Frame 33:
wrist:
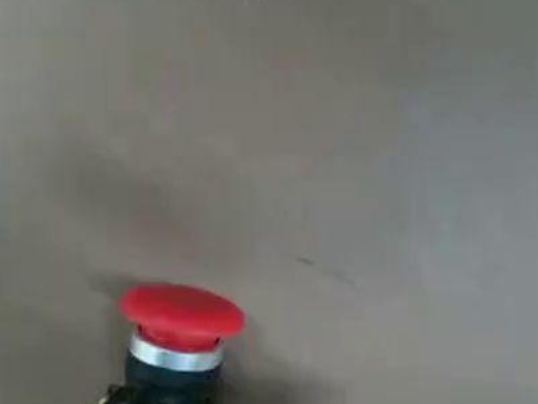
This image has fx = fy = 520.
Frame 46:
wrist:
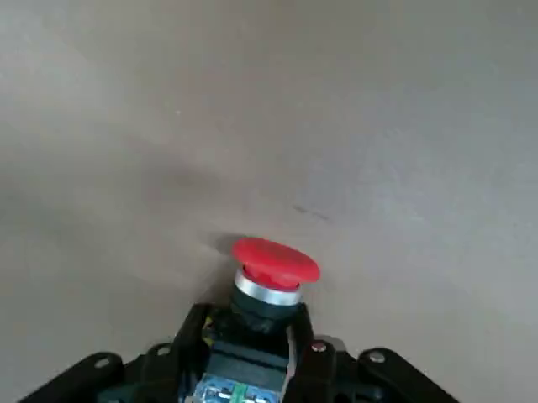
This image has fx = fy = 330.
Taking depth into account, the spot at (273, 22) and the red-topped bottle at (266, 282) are 4.5 inches apart.
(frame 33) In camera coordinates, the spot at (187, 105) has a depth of 6.8 inches.
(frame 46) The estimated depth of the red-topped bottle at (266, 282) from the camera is 5.2 inches.
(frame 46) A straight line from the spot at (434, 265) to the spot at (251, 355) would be 3.9 inches long.
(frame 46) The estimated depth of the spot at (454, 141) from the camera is 6.2 inches.
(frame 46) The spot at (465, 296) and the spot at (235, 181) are 5.0 inches apart.
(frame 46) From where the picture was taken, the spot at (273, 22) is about 5.7 inches away.
